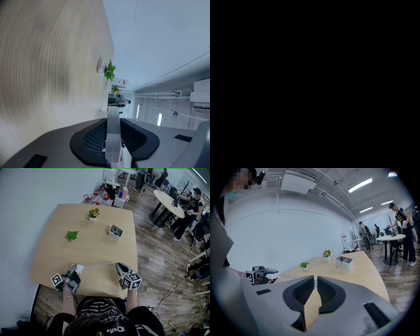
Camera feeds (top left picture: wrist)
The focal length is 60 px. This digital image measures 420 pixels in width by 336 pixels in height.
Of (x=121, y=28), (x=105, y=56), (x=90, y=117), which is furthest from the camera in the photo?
(x=121, y=28)

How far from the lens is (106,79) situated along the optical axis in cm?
64.0

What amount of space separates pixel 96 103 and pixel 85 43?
1.226 feet

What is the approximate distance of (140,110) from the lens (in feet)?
15.58

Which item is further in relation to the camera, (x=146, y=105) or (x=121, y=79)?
(x=146, y=105)

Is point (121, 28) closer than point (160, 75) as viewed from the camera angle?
Yes

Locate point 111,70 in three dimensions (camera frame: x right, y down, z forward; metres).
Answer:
(0.035, -0.078, 0.348)

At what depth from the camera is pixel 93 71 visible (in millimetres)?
329

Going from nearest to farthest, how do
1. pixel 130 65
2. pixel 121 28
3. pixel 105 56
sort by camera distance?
1. pixel 105 56
2. pixel 121 28
3. pixel 130 65

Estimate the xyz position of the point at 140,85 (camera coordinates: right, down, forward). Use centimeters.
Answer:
(204.2, 6.4, 334.2)

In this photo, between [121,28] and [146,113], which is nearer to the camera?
[121,28]

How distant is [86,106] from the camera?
0.30 meters

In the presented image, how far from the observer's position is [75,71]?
0.20 meters

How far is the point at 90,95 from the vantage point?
1.075 feet

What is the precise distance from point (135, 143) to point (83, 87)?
0.24 metres

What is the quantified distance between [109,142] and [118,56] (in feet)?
4.18

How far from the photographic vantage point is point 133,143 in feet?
0.18

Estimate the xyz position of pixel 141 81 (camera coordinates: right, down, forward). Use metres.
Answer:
(1.625, -0.124, 2.518)

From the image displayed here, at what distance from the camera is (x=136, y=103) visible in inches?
208.46

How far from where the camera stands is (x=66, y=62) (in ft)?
0.50

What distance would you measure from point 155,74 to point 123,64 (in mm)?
1065

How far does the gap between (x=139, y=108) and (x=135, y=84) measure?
2939 mm

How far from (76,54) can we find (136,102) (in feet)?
20.27
